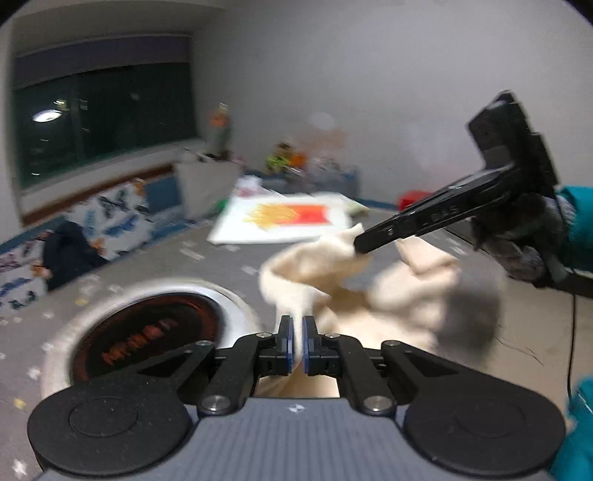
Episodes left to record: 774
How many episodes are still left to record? 774 episodes
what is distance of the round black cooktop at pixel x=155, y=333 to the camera 306 mm
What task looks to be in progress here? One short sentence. A gripper is lifting or folding a cream cloth on a table.
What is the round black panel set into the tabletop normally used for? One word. Cooking
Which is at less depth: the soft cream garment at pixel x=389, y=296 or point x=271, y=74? The soft cream garment at pixel x=389, y=296
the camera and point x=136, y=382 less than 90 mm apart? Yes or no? Yes
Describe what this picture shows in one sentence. A wrist camera view over a grey speckled table with a round black panel, where a black gripper held by a gloved hand pinches a cream cloth, with patterned cushions and a dark window behind.
